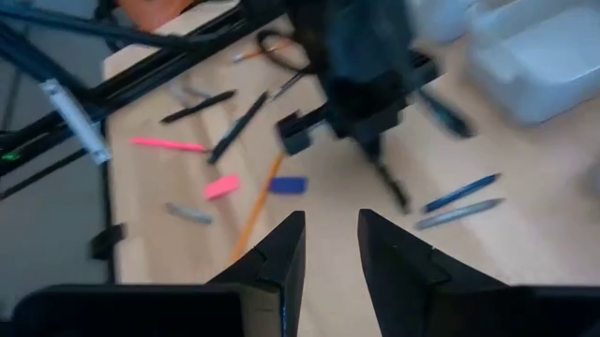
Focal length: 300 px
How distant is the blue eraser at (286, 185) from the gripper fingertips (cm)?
29.0
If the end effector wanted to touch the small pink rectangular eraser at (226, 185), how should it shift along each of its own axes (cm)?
11.6 left / 11.4 down / 29.5 forward
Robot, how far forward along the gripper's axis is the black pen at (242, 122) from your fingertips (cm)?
36.8
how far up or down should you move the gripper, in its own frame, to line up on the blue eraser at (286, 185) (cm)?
10.3 down
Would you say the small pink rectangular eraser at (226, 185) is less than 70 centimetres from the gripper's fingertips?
Yes.
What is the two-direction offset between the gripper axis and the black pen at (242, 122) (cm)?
10.2 left / 3.9 down
